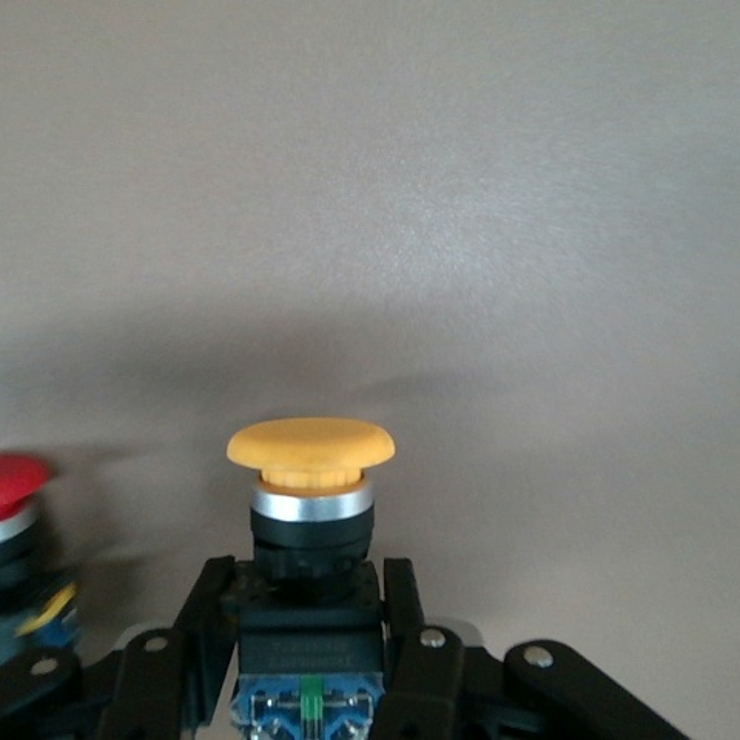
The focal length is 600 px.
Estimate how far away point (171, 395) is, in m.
0.184
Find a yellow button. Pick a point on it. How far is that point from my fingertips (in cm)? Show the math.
Where the fingertips would meet: pixel (308, 589), depth ≈ 16.4 cm
Yellow button: pixel (315, 455), depth ≈ 13.4 cm
Ahead = object depth − fingertip depth = 13.4 − 16.4 = -3.0 cm
Right of the fingertips ≈ 0.4 cm
Down from the fingertips ≈ -4.1 cm
Straight-line distance = √(ahead² + right² + down²) = √((-3.0)² + 0.4² + (-4.1)²) = 5.1 cm
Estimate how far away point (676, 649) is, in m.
0.194
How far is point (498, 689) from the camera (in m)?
0.107
